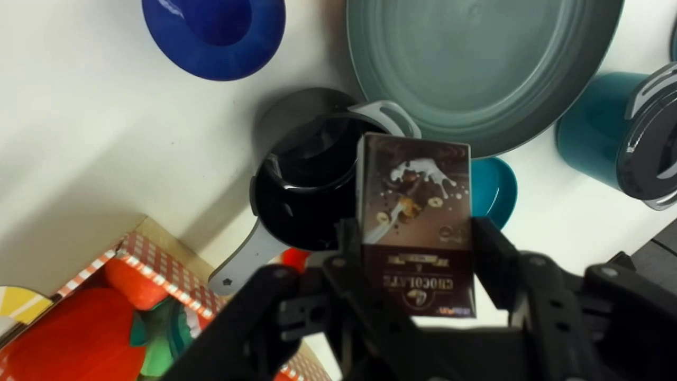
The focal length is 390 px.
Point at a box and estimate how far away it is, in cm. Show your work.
Location: (412, 170)
Opposite edges: (411, 138), (418, 315)
Size in the image = √((418 - 411)² + (315 - 138)²) = 177 px
True size ≈ 6.9 cm
Depth = focal length · true size / size in the image = 390 · 6.9 / 177 = 15.2 cm
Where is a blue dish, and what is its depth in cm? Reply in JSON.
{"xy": [217, 36], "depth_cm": 29.6}
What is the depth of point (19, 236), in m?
0.312
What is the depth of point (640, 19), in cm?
39.3
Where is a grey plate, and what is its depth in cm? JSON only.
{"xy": [485, 64], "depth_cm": 36.4}
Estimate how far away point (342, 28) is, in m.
0.317
